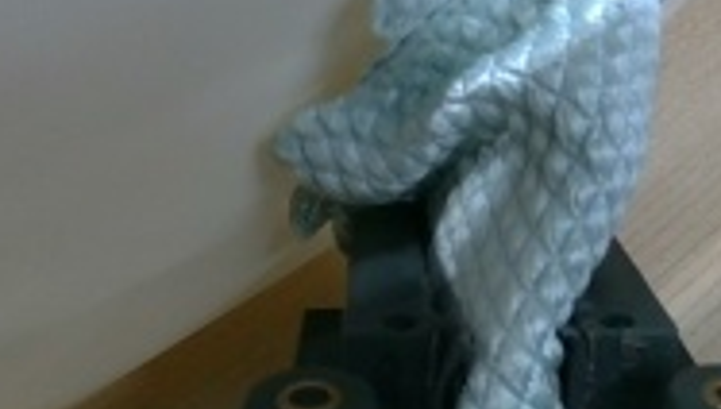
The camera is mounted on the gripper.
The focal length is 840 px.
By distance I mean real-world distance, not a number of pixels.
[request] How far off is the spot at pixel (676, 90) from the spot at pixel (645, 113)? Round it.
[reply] 8 cm.
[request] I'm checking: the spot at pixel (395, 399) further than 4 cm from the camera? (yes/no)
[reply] Yes.
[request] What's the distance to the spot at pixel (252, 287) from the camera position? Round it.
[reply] 12 cm.
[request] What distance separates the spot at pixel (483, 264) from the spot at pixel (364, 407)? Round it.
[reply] 2 cm.
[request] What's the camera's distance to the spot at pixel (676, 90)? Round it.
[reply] 15 cm.
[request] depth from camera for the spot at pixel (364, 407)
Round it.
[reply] 7 cm.
